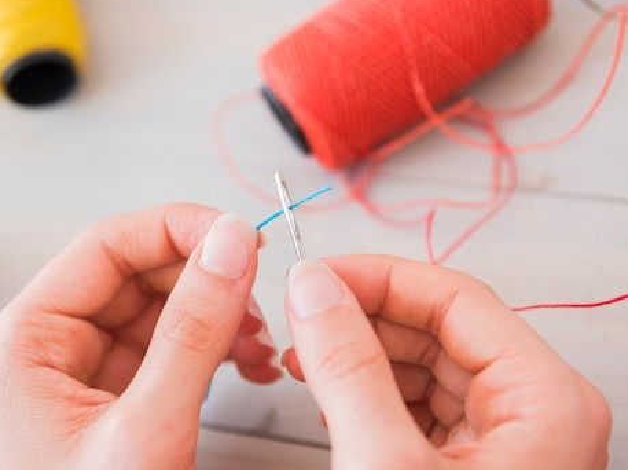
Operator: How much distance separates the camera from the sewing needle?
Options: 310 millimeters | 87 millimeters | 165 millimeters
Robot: 310 millimeters
